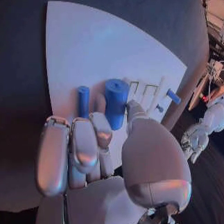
**Need depth of the thinner blue pin located at (83, 100) from the camera.
a. 18.7 cm
b. 6.5 cm
c. 11.0 cm
d. 31.9 cm**
c

**Need depth of the white board located at (89, 41) from the camera.
a. 9.4 cm
b. 4.7 cm**
a

**Need depth of the slot outlines located at (147, 91) from the camera.
a. 17.6 cm
b. 9.3 cm**
a

**Need depth of the cylinder located at (116, 102) from the camera.
a. 41.3 cm
b. 22.6 cm
c. 12.3 cm**
c

**Need depth of the spot at (179, 94) from the camera.
a. 35.9 cm
b. 67.1 cm**
a

**Need depth of the spot at (168, 113) from the camera.
a. 39.8 cm
b. 23.0 cm**
a

**Estimate how far from the lens the spot at (166, 68) is.
a. 19.8 cm
b. 9.3 cm**
a

